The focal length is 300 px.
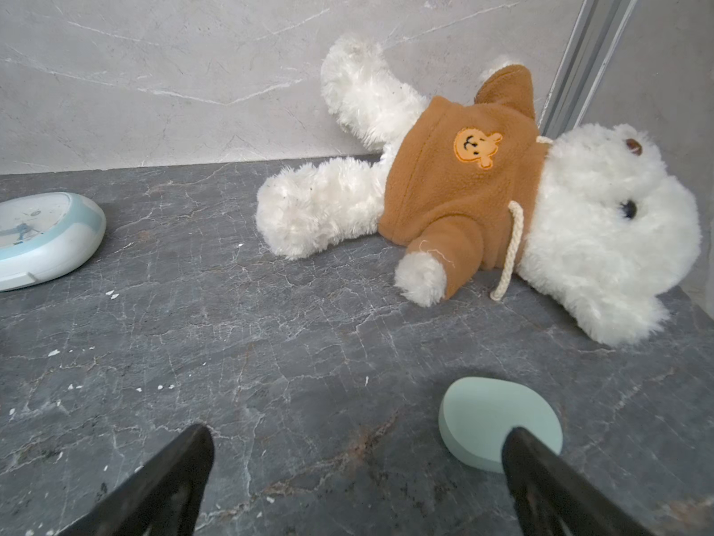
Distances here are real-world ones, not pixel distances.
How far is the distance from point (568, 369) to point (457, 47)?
0.353 m

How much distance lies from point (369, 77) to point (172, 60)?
0.840 feet

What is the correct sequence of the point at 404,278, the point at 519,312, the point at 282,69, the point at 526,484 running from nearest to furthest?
1. the point at 526,484
2. the point at 404,278
3. the point at 519,312
4. the point at 282,69

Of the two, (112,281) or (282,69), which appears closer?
(112,281)

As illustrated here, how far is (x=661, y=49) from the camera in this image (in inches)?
11.72

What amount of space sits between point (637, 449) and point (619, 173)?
0.488 feet

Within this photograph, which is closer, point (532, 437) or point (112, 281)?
point (532, 437)

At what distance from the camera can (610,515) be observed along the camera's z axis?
0.059 meters

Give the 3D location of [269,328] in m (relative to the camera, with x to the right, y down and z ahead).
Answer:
(-0.066, 0.043, 0.227)

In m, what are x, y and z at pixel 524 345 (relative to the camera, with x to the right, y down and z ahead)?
(0.118, 0.051, 0.209)

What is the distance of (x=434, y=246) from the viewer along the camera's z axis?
20.2 centimetres

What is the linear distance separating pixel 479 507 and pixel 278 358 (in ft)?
0.466

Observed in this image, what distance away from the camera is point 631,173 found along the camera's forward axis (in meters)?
0.179

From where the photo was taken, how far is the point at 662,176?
18.2cm

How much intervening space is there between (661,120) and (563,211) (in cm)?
22.9

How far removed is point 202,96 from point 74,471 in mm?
377

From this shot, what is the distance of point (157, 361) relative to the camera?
0.212 metres

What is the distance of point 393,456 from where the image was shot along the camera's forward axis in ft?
0.551

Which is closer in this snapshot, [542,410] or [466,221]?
[542,410]

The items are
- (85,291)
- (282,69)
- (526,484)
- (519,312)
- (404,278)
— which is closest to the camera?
(526,484)

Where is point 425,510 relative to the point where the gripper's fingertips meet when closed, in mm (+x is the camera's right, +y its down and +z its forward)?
(35, 65, 57)

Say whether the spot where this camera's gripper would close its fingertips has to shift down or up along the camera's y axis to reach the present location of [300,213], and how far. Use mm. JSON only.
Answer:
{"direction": "up", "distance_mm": 88}

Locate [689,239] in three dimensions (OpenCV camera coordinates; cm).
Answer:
(20.5, -1.6, 18.3)

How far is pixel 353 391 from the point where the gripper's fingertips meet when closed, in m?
0.102

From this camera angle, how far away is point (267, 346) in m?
0.217

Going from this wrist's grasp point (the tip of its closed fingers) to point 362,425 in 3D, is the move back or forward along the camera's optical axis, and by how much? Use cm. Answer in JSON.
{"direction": "forward", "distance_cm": 8.5}

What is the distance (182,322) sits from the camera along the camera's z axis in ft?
0.764
